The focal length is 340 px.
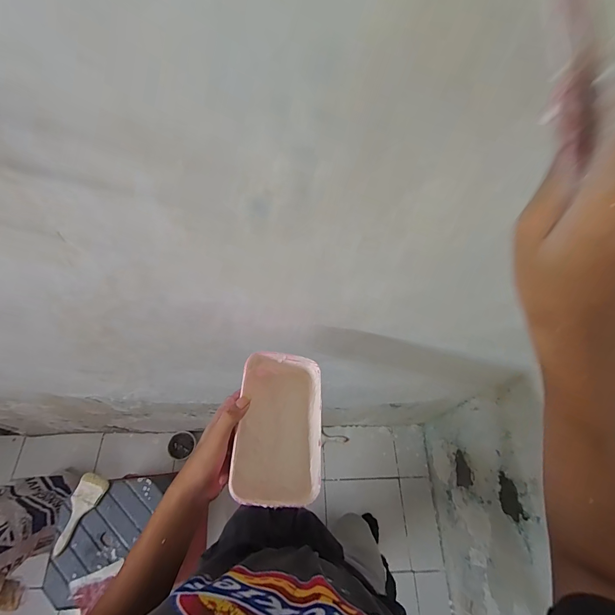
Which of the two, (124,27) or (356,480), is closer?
(124,27)

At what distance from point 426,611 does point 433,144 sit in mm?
1533

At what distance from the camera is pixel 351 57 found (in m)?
0.220

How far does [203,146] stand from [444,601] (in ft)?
5.206

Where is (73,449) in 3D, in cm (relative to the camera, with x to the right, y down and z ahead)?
(-94.0, 56.8, 135.9)

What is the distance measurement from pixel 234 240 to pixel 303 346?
31.7cm

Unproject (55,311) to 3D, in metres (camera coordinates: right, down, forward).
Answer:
(-0.368, 0.006, 0.496)

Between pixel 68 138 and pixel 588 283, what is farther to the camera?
pixel 68 138

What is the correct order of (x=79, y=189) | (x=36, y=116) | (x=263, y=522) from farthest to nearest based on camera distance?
1. (x=263, y=522)
2. (x=79, y=189)
3. (x=36, y=116)

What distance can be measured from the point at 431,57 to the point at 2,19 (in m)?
0.263

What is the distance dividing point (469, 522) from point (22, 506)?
1.388 metres

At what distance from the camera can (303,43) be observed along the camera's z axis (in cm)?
21.3

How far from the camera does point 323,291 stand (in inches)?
18.73

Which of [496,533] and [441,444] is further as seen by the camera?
[441,444]

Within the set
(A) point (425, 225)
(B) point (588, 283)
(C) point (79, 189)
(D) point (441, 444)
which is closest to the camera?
(B) point (588, 283)

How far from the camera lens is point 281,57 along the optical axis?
219mm

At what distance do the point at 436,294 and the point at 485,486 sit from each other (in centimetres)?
84.4

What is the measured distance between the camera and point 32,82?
23.1 cm

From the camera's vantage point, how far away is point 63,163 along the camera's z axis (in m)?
0.285

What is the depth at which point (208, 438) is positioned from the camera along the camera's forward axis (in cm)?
40.6

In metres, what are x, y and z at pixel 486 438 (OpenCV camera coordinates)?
(0.540, 0.394, 1.021)

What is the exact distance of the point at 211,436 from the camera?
0.404 metres

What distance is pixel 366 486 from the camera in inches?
54.20
